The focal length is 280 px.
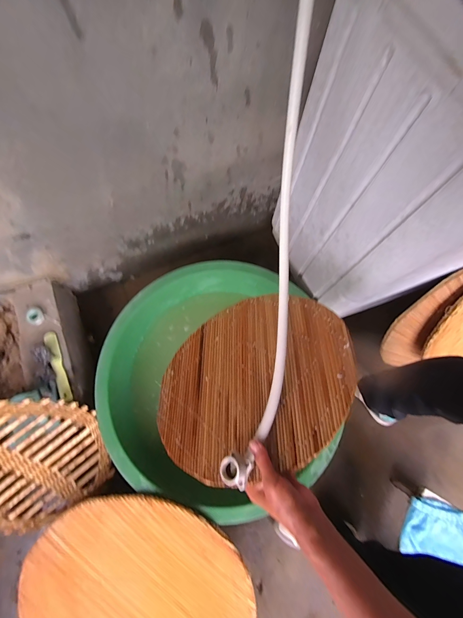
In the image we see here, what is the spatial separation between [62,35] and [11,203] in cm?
35.4

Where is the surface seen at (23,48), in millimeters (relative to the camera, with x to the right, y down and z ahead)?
(-309, -386, 410)

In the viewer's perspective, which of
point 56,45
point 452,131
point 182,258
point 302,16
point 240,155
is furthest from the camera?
point 182,258

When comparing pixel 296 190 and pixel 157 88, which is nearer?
pixel 157 88

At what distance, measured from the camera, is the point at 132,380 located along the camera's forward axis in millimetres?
901

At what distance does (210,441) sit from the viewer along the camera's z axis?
470 mm

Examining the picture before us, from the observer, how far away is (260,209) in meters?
1.067

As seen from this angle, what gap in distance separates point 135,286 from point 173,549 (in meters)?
0.866

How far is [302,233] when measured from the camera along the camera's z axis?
2.732ft

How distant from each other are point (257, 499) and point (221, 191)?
78.4 cm

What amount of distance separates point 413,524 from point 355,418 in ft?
1.021

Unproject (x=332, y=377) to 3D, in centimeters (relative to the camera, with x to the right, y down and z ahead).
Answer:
(16.6, 11.2, 45.2)

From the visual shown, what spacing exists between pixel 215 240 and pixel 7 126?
700mm

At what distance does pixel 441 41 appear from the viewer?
34.1 centimetres

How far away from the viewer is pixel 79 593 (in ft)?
2.397

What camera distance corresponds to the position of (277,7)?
468 millimetres

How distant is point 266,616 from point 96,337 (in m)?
1.053

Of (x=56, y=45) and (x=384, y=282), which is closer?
(x=56, y=45)

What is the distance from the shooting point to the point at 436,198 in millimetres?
425

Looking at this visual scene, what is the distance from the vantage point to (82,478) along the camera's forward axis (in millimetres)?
883

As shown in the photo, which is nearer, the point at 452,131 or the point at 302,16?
the point at 302,16

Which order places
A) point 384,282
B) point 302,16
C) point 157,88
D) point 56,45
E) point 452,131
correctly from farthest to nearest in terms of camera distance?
point 384,282 > point 157,88 > point 56,45 > point 452,131 > point 302,16

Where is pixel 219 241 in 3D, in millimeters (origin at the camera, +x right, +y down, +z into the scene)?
(-47, -274, 1118)
